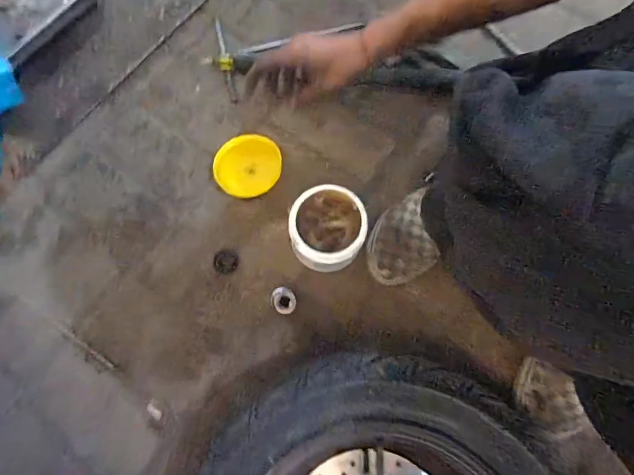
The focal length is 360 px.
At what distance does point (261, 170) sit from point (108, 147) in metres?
0.263

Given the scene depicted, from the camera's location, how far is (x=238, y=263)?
0.540 m

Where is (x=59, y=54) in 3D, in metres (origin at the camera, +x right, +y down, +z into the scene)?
(-0.468, -0.332, 0.620)

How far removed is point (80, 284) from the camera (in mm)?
526

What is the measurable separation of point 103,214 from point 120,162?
9.2cm

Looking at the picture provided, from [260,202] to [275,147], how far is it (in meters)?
0.095

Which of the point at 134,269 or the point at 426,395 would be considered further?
the point at 134,269

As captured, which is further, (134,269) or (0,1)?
(0,1)

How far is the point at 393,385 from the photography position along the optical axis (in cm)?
40.7

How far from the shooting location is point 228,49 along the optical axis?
0.645 m

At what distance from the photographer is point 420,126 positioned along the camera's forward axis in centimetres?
61.1

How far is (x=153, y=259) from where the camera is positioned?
0.537 m

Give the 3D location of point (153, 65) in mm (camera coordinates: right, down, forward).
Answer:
(-299, -315, 632)

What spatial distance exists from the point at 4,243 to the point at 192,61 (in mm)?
429

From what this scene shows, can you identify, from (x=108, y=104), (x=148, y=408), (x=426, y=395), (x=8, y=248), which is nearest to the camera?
(x=426, y=395)

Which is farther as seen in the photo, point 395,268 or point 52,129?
point 52,129

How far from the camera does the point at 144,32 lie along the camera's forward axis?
0.675m

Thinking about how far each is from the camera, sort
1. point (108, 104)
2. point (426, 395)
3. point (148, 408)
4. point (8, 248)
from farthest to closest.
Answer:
point (108, 104), point (8, 248), point (148, 408), point (426, 395)

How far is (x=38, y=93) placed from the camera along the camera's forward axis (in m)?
0.599

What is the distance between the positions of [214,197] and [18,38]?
18.89 inches

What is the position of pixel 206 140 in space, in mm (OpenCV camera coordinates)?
(-187, -166, 594)

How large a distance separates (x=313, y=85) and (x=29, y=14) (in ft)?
2.027

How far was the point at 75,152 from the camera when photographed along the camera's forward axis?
0.576m
